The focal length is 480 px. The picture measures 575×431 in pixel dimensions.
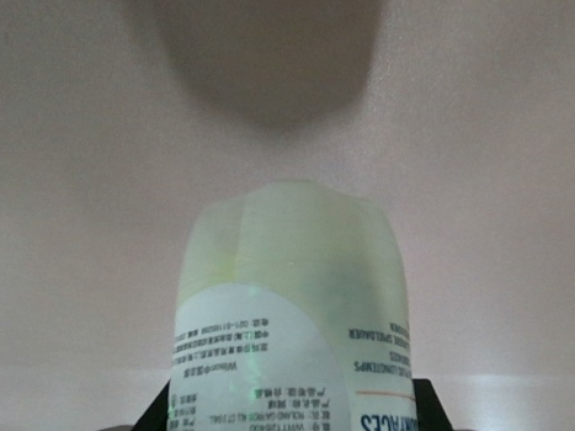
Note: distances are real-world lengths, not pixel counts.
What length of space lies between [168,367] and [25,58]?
0.293 m

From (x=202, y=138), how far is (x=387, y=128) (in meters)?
0.075

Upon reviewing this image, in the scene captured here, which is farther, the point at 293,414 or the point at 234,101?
the point at 234,101

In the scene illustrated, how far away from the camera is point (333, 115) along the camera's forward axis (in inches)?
7.33

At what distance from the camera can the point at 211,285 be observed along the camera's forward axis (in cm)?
13.0

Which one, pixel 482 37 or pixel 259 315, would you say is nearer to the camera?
pixel 259 315

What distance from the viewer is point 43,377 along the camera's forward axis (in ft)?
1.397

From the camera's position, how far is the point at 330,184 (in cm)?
21.7

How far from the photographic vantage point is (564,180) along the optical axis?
0.208m

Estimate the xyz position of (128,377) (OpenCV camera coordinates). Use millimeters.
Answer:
(-138, 141, 424)

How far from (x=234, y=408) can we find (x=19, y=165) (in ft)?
0.529

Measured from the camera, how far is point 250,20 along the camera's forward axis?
158mm

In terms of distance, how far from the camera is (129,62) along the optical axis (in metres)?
0.172

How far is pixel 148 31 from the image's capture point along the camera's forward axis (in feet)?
0.535

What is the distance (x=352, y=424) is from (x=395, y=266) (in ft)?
0.165

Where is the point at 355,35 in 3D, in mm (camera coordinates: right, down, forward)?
(23, -60, 159)

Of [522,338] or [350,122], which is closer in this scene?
[350,122]

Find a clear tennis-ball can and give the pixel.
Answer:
(285, 339)
